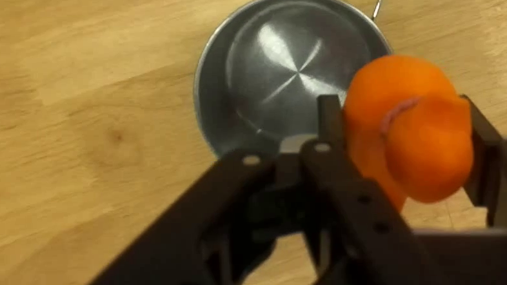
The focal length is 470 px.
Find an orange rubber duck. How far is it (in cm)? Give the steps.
Location: (406, 113)
Edge pixels: (401, 55), (414, 199)
Size in pixels = √((414 - 401)² + (199 - 55)²) = 145 px
True size ≈ 4.7 cm
Depth = focal length × true size / size in pixels = 470 × 4.7 / 145 = 15.2 cm
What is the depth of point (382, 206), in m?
0.094
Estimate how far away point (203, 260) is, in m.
0.089
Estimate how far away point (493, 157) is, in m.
0.129
